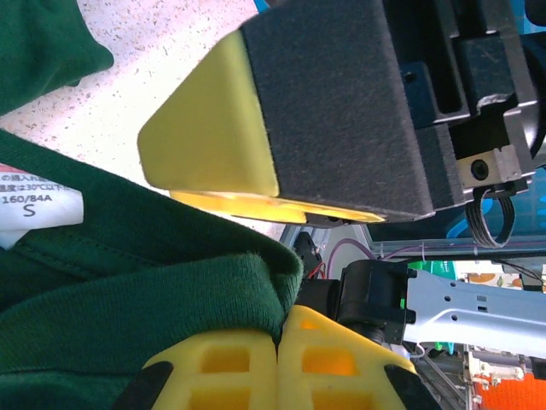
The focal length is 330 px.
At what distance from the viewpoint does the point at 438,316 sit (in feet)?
1.030

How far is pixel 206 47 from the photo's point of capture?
1.128ft

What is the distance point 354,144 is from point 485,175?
0.160 feet

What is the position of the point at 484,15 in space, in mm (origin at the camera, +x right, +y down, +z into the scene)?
(52, -46, 81)

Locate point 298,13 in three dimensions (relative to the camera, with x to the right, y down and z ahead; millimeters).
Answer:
(5, -39, 67)

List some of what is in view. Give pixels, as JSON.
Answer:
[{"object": "white size label", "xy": [34, 201]}]

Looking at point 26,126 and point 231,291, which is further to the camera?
point 26,126

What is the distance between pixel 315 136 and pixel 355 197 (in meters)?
0.015

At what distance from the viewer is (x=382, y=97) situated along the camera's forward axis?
0.069 meters

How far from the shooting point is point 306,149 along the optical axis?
67 millimetres

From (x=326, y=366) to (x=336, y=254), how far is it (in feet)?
1.644

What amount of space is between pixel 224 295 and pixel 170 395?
2.7cm

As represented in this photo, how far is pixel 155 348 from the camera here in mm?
83

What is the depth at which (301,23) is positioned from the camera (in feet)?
0.221

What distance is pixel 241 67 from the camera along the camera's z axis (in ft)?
0.216

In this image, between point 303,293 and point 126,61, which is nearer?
point 126,61

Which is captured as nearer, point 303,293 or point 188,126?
point 188,126

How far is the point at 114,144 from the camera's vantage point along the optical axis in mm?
246
